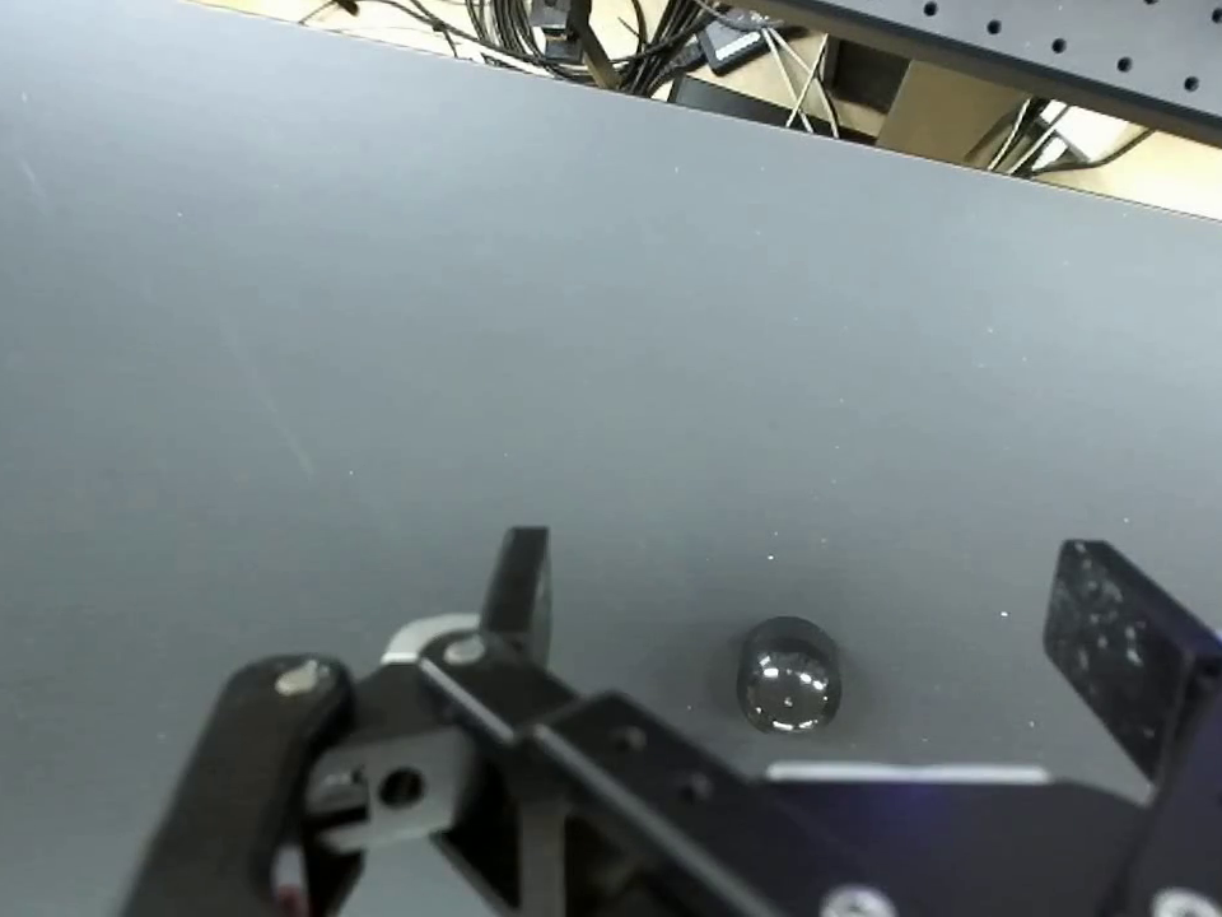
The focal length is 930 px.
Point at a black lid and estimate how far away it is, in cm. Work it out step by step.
Location: (788, 679)
Edge pixels: (789, 617), (789, 732)
Apparent size = 732 - 617 = 115 px
Physical size: about 6.0 cm
Depth = focal length * physical size / apparent size = 930 * 6.0 / 115 = 48.5 cm
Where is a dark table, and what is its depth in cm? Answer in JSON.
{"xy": [194, 319], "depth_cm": 52.9}
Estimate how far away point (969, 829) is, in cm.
8.9
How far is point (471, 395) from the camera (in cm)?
50.9
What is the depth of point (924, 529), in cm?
47.9
